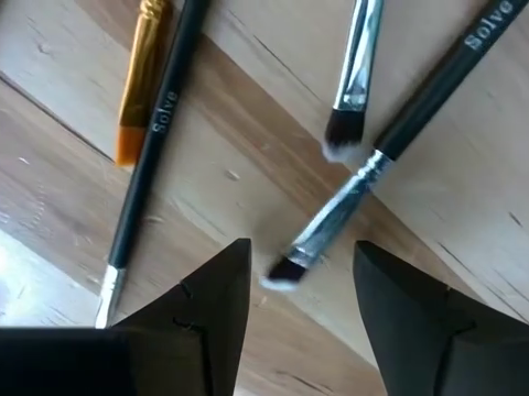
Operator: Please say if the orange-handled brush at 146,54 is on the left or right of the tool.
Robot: left
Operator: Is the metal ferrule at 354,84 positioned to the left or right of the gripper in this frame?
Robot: right
